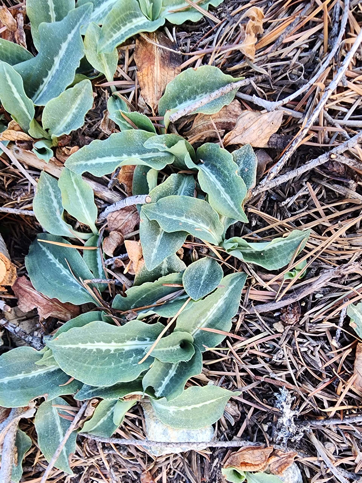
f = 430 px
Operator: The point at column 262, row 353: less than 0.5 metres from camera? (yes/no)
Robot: yes
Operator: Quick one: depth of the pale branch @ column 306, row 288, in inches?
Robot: 7.9 inches
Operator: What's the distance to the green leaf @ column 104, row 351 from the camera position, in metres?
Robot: 0.198 metres
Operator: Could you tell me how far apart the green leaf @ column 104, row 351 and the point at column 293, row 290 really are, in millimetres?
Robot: 93 millimetres
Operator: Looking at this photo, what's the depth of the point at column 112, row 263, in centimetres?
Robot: 20.7 centimetres
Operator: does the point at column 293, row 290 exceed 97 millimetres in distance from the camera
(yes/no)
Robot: yes
